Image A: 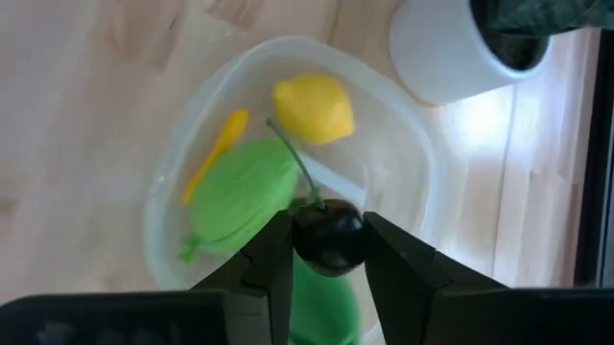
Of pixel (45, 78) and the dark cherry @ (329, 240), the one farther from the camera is pixel (45, 78).
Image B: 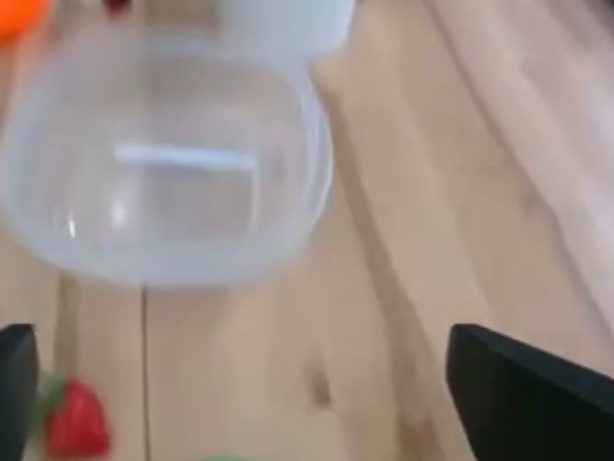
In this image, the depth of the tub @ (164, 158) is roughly 378 mm.
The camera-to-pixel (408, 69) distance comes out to 457 mm.
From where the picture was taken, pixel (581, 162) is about 416 mm away.
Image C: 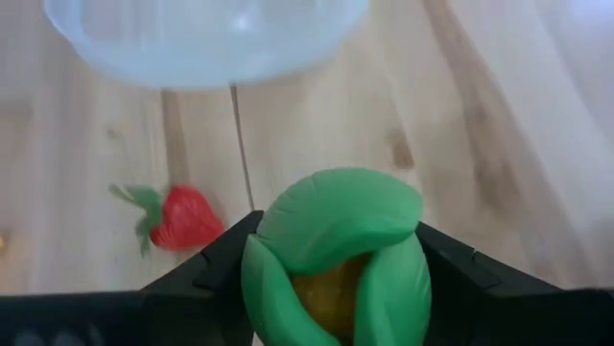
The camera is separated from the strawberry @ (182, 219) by 140 mm.
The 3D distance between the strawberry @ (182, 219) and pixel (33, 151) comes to 133 mm.
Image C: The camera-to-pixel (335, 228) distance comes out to 67 mm.
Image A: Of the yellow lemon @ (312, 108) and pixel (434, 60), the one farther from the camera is pixel (434, 60).
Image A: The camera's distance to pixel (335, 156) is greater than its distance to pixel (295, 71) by 46 mm.
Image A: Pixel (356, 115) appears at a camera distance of 238 mm.
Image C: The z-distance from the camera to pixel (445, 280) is 72 mm.
